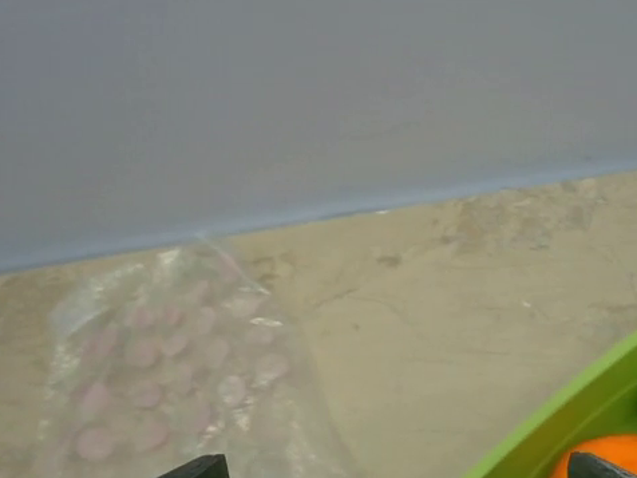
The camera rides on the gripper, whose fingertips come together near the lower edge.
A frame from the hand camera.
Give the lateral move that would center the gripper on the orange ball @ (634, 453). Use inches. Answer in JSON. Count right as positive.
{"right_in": 5.5}
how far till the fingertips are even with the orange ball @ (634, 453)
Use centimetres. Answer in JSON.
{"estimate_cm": 11.3}
